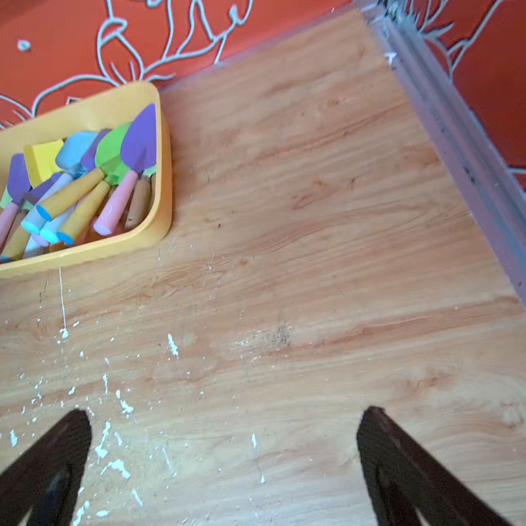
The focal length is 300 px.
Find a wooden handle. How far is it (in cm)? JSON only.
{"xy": [60, 201], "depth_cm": 39.9}
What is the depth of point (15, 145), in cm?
53.3
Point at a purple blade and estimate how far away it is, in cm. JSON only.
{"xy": [139, 141], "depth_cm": 46.1}
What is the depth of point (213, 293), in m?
0.386
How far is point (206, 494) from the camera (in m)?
0.316
